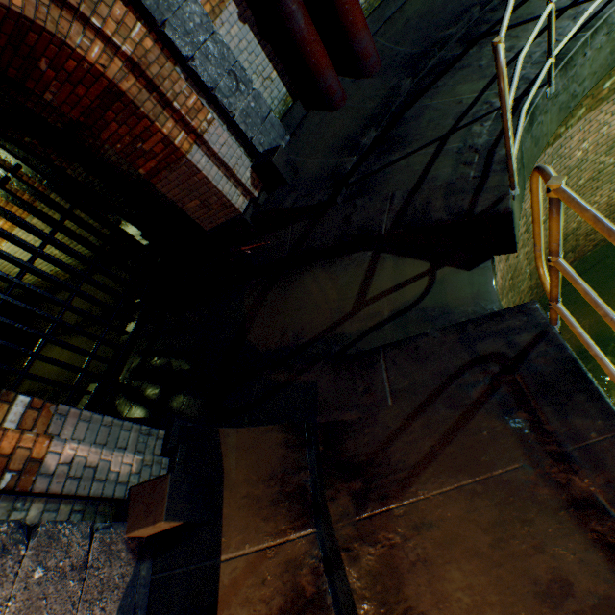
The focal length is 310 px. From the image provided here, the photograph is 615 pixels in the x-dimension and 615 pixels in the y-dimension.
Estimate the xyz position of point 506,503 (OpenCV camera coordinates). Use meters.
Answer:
(1.15, 1.13, 1.78)

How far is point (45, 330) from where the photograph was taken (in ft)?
31.1

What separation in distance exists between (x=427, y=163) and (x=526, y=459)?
3158 mm

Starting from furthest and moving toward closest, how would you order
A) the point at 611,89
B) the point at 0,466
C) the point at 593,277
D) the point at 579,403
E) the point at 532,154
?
the point at 593,277
the point at 611,89
the point at 532,154
the point at 0,466
the point at 579,403

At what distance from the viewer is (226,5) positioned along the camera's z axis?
4.14m

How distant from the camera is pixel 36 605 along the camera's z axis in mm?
1760

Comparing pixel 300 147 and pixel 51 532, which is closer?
pixel 51 532

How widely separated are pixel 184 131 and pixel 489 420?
463cm

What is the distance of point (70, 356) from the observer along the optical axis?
7.51 meters

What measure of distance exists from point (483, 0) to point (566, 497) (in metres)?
6.44

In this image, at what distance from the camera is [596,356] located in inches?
66.7

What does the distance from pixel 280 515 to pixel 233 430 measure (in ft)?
2.87

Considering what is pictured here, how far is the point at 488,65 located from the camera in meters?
3.91

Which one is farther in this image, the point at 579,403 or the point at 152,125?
the point at 152,125

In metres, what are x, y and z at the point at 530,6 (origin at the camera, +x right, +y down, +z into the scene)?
(2.95, -3.97, 4.05)

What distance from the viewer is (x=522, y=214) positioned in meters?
4.80

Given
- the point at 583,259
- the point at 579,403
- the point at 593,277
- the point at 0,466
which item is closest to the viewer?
the point at 579,403

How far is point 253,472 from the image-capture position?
2.62 metres

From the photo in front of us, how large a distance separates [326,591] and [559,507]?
4.80ft

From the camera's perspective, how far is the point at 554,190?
128cm

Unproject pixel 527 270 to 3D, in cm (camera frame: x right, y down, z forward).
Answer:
(415, -70, 582)

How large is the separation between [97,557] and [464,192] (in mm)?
4309

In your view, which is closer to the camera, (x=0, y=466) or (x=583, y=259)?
(x=0, y=466)
